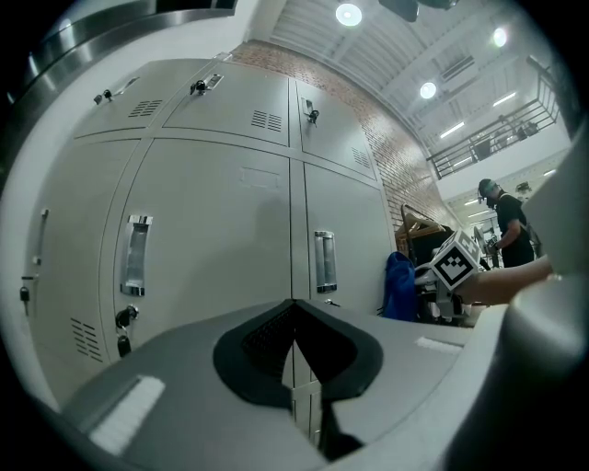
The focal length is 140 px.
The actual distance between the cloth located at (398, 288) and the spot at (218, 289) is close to 13.3 inches.
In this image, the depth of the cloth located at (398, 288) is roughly 9.8 inches.
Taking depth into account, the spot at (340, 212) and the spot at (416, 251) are 40.2 inches apart.
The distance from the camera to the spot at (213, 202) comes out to 7.2 inches.
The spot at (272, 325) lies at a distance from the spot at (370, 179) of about 17.1 inches.
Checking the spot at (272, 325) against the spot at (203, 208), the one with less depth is the spot at (272, 325).
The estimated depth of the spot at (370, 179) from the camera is 14.5 inches.
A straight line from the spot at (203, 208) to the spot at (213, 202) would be 0.6 inches long.
